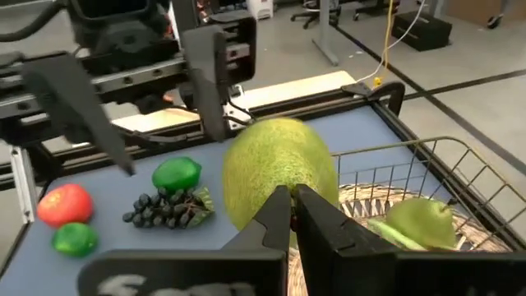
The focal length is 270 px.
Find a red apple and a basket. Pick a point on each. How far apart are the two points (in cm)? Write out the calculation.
Red apple: at (64, 208), depth ≈ 42.0 cm
Basket: at (370, 196), depth ≈ 42.8 cm
Difference in the image plane ≈ 49.0 cm
Depth difference = 42.8 - 42.0 = 0.8 cm
Total distance = √(difference in the image plane² + depth difference²) = √(49.0² + 0.8²) = 49.0 cm
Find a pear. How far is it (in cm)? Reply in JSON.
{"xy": [419, 217], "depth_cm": 30.1}
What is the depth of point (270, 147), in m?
0.130
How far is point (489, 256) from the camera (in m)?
0.034
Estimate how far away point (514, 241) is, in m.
0.340
